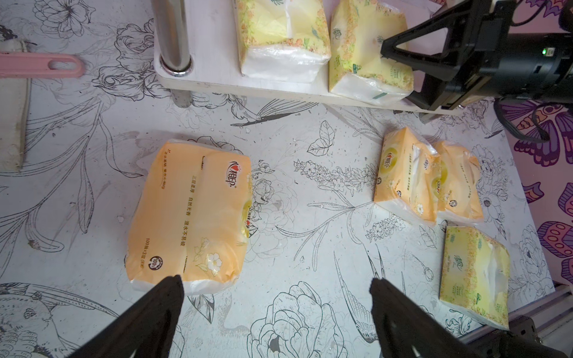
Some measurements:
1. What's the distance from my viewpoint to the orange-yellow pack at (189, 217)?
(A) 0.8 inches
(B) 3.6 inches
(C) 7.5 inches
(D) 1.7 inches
C
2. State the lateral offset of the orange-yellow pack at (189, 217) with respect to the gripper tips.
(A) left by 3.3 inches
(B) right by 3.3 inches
A
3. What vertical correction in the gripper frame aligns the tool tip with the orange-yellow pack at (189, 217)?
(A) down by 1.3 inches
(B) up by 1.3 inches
A
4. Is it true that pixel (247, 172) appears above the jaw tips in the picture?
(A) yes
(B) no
A
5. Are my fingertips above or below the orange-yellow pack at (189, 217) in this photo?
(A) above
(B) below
B
